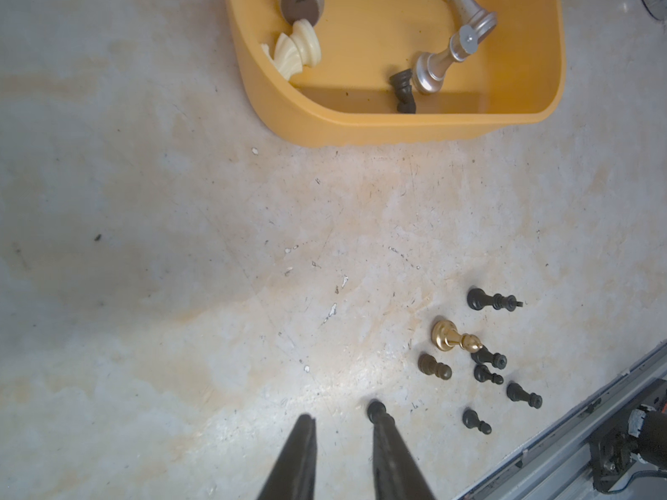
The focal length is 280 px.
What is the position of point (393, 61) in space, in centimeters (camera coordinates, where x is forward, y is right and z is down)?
(23.0, 4.8, -13.9)

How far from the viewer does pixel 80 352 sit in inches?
5.77

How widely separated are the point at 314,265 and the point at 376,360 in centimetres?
8.7

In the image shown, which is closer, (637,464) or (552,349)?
(552,349)

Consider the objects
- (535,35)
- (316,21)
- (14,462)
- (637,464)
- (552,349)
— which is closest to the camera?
(14,462)

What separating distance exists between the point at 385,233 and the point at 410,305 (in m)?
0.061

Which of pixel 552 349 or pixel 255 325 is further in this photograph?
pixel 552 349

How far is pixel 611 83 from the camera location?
14.62 inches

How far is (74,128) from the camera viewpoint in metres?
0.150

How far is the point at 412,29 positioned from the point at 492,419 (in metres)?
0.337

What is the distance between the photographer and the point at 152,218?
0.533 ft

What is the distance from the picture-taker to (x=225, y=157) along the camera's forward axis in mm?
180

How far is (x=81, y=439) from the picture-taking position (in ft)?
0.476

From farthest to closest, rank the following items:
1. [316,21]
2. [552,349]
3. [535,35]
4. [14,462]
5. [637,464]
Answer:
[637,464], [552,349], [535,35], [316,21], [14,462]

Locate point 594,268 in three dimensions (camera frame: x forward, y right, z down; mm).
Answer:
(349, 325, 22)

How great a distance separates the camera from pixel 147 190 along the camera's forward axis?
0.162 meters

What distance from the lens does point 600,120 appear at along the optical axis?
36.0 cm

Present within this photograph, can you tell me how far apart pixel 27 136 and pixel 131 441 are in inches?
6.20

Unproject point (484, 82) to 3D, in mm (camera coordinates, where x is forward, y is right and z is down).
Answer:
(268, 140, -145)

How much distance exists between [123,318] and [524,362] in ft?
1.152

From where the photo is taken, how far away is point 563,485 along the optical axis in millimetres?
310

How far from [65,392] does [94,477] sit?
0.151ft

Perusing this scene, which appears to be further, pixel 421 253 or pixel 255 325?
pixel 421 253
